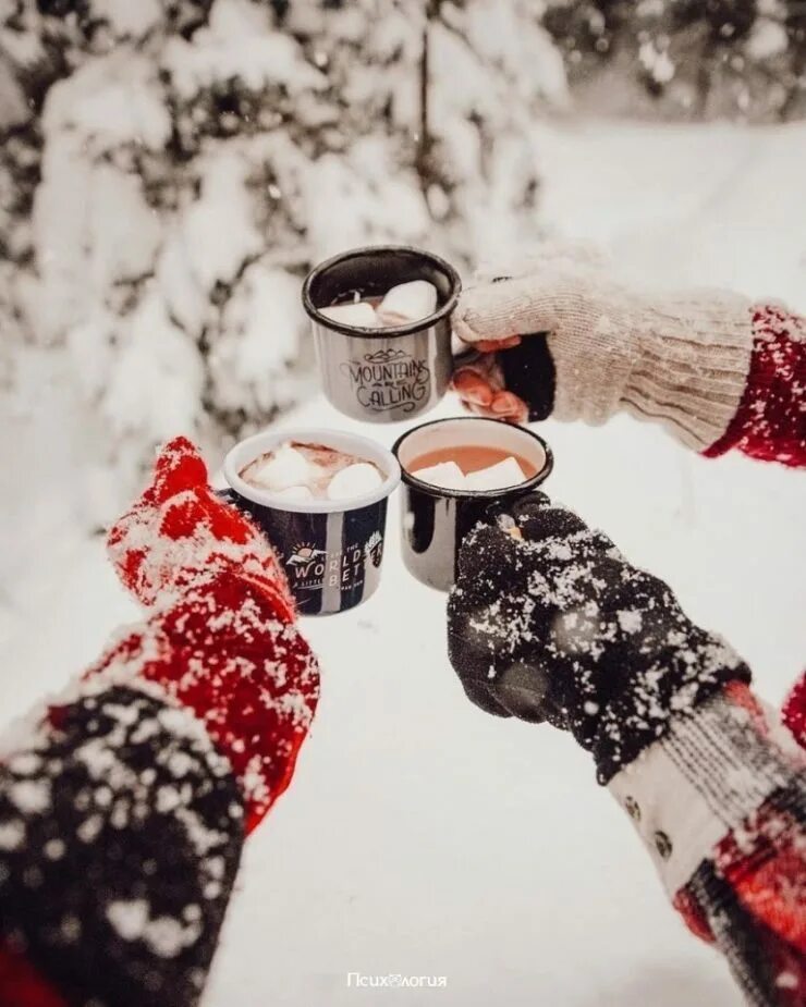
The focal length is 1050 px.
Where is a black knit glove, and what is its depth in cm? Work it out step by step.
Location: (576, 635)
Edges: (461, 556), (687, 711)
Apparent size = sqrt((687 - 461)^2 + (711 - 556)^2) = 274 px
True size ≈ 12.7 cm
Depth = focal length * true size / apparent size = 1050 * 12.7 / 274 = 48.7 cm
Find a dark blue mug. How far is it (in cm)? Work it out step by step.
Location: (319, 527)
Edges: (271, 431), (361, 601)
Apparent size = sqrt((361 - 271)^2 + (601 - 431)^2) = 192 px
True size ≈ 10.6 cm
Depth = focal length * true size / apparent size = 1050 * 10.6 / 192 = 58.0 cm
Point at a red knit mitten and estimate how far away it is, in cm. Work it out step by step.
Location: (215, 624)
Edges: (159, 457), (280, 790)
Apparent size = sqrt((280 - 159)^2 + (790 - 457)^2) = 354 px
True size ≈ 15.3 cm
Depth = focal length * true size / apparent size = 1050 * 15.3 / 354 = 45.4 cm
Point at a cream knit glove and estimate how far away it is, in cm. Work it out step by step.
Location: (620, 346)
Edges: (461, 303), (744, 381)
Apparent size = sqrt((744 - 461)^2 + (381 - 303)^2) = 294 px
True size ≈ 17.6 cm
Depth = focal length * true size / apparent size = 1050 * 17.6 / 294 = 62.9 cm
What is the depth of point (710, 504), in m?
0.789
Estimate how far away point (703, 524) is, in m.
0.773
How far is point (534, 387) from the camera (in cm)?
66.1
